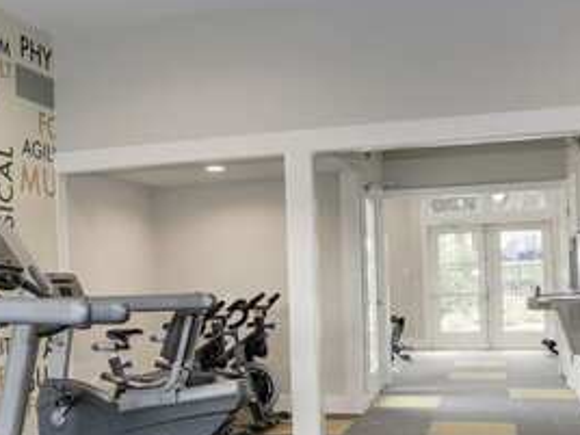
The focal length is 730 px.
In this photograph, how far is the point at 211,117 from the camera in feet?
15.5

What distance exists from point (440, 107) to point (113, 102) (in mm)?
2126

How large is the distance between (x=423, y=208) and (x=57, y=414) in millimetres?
8656

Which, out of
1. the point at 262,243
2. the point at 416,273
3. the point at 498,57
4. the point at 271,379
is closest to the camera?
the point at 498,57

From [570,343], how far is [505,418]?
49.8 inches

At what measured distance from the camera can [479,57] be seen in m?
4.37

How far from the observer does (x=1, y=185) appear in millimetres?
4471

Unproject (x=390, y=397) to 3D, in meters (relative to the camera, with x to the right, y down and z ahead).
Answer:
(0.93, 1.68, 6.72)

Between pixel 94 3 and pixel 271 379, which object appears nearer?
pixel 94 3

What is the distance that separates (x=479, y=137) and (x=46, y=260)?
114 inches

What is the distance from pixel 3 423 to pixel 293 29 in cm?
288

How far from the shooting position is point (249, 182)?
650 cm

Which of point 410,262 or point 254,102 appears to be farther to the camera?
point 410,262

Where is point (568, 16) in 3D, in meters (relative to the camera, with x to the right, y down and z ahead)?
(1.54, -1.11, 4.27)

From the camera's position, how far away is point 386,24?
4540 mm

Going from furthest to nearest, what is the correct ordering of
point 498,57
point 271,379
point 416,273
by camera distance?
point 416,273 → point 271,379 → point 498,57

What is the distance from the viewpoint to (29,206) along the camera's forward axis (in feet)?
15.4

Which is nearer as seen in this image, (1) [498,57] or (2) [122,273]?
(1) [498,57]

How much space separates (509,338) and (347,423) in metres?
6.06

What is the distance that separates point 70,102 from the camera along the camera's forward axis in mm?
5013

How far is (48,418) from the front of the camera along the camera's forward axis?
3.58 m

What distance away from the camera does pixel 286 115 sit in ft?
15.1

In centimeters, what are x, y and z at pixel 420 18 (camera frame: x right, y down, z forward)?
(77, -116, 450)
